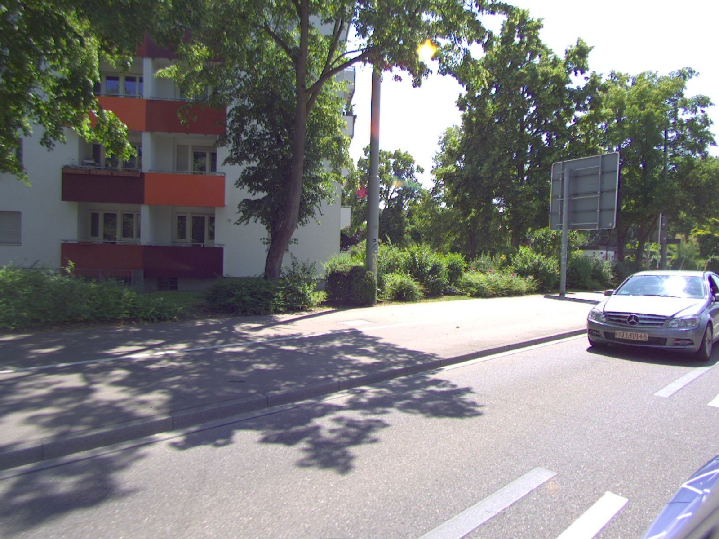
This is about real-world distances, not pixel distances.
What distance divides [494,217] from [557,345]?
28.4m

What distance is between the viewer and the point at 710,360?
7.37 m

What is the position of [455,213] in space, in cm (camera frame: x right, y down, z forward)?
(847, -477, 3989)

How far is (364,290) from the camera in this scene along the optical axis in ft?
41.3

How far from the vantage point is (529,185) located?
26330 millimetres

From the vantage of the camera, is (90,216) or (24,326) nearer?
(24,326)

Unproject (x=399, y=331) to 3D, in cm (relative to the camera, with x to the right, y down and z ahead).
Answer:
(76, 115, 865)

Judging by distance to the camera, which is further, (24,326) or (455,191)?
(455,191)

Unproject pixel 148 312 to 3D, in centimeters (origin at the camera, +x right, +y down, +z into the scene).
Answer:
(-415, 83, 861)

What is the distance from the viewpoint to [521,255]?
69.1ft

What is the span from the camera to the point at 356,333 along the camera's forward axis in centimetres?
821

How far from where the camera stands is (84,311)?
25.8ft

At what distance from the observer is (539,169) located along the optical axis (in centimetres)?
2773

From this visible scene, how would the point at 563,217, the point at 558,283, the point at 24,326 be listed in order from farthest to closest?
the point at 558,283
the point at 563,217
the point at 24,326

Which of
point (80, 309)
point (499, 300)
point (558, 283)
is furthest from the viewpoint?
point (558, 283)

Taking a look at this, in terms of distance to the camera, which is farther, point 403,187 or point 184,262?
point 403,187

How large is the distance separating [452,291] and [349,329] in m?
9.30

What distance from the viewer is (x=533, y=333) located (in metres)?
9.13

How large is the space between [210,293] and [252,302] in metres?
1.29

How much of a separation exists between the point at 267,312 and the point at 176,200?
337 inches

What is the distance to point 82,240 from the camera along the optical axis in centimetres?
1595

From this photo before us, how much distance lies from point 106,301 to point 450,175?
25981mm

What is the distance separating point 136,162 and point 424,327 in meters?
12.5
